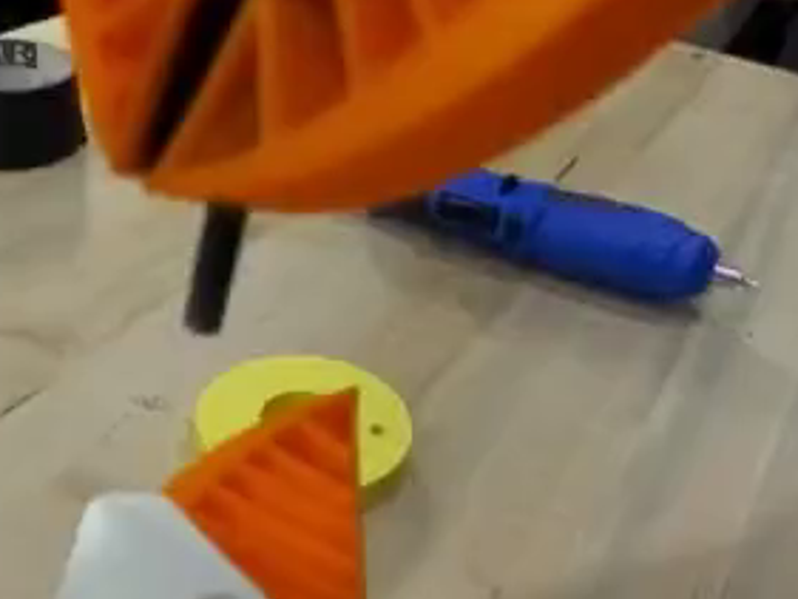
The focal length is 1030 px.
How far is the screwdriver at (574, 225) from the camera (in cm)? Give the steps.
Actual size ~ 4.4 cm
Opposite edges: (561, 275), (583, 196)
Size in the image = sqrt((583 - 561)**2 + (275 - 196)**2) = 82 px
Distance = focal length * actual size / size in the image = 1030 * 4.4 / 82 = 55.3 cm
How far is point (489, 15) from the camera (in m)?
0.101
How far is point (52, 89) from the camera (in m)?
0.590
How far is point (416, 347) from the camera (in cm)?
50.4
